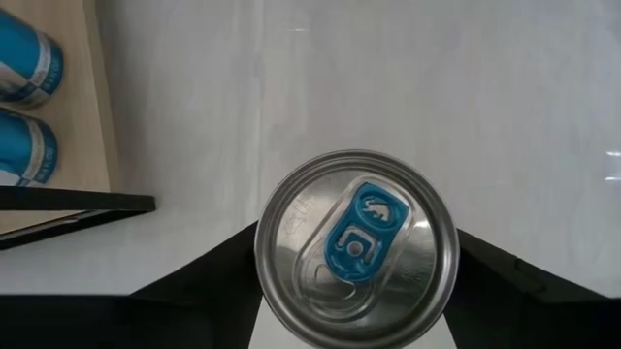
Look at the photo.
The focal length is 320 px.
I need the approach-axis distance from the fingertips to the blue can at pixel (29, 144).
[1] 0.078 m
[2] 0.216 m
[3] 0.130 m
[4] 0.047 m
1
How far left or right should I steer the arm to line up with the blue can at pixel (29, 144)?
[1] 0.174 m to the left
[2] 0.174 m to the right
1
